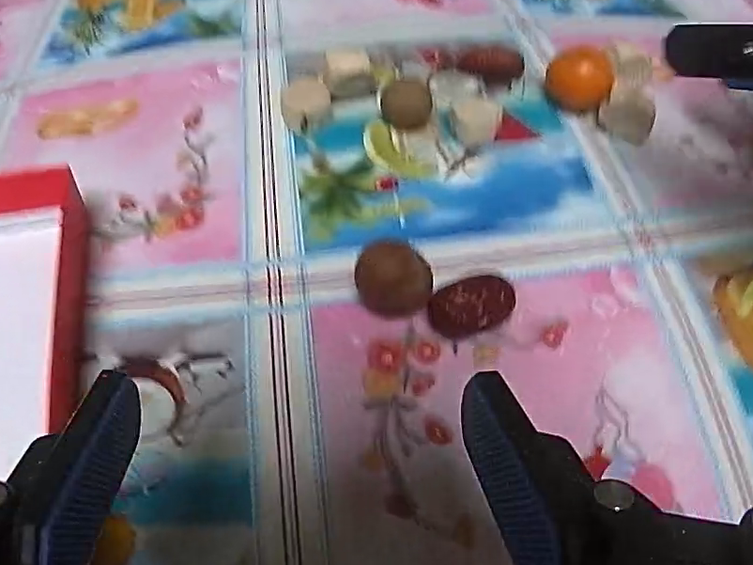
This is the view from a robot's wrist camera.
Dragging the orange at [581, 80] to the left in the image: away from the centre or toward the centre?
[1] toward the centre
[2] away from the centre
[1]
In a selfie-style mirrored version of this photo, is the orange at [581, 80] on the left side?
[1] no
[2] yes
[2]
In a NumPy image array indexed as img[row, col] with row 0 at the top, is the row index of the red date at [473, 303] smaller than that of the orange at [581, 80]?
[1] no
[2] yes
[1]
